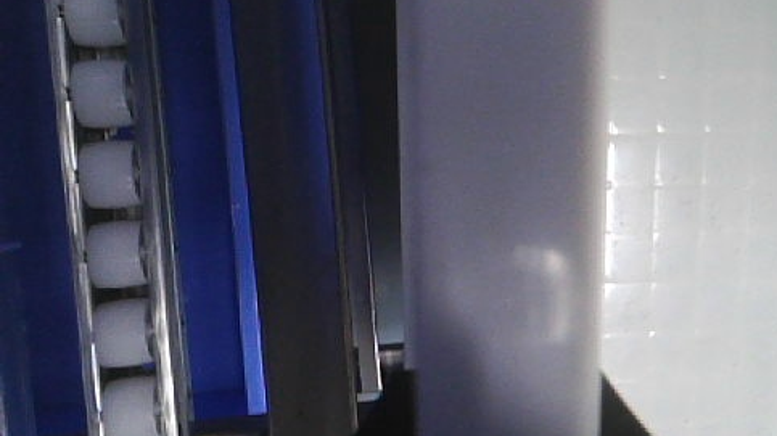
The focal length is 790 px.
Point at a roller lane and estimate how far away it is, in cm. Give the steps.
Position in the image: (111, 198)
Edges: (66, 203), (170, 193)
Span in the image = sqrt((170 - 66)**2 + (203 - 193)**2) = 104 px
Real span ~ 4.4 cm
Distance = focal length * real span / span in the image = 790 * 4.4 / 104 = 33.4 cm
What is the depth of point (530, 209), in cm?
7.7
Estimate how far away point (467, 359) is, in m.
0.079
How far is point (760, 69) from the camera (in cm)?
28.6
